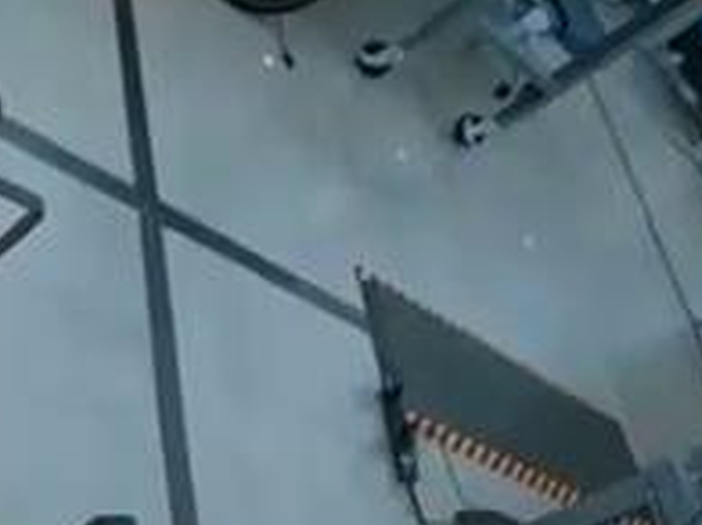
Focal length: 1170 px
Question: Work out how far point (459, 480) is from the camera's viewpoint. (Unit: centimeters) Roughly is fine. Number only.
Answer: 288

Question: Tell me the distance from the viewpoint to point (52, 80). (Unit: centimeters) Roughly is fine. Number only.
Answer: 247

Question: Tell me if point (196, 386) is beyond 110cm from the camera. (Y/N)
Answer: Y

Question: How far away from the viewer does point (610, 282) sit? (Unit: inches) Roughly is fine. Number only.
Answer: 179

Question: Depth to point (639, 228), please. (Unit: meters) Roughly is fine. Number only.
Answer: 5.26

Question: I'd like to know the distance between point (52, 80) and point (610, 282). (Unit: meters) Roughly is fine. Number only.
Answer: 2.65

